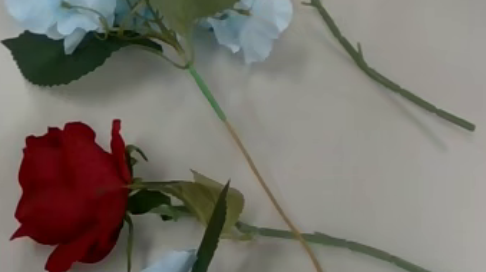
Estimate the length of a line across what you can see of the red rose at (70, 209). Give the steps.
True size ≈ 8.1 cm
Edges: (64, 269), (81, 124)
Size in the image = √((81 − 64)² + (269 − 124)²) = 146 px
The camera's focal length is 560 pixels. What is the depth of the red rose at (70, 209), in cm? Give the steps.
Depth = focal length × true size ÷ size in the image = 560 × 8.1 ÷ 146 = 31.1 cm
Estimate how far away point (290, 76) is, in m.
0.44
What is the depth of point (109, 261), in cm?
34.4
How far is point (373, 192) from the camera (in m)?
0.41
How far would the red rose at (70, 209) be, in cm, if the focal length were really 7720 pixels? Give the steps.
Depth = focal length × true size ÷ size in the image = 7720 × 8.1 ÷ 146 = 428.3 cm
